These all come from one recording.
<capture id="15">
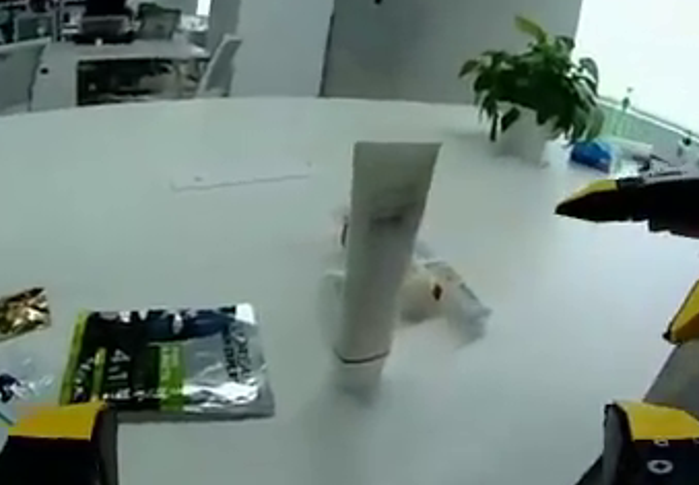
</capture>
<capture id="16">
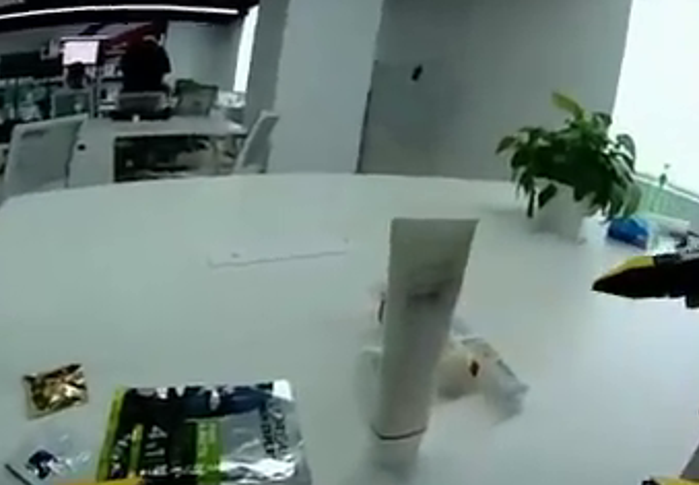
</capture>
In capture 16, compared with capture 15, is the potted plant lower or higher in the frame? Lower.
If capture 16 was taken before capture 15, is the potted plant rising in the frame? Yes.
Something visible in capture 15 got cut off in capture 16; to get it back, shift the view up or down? Down.
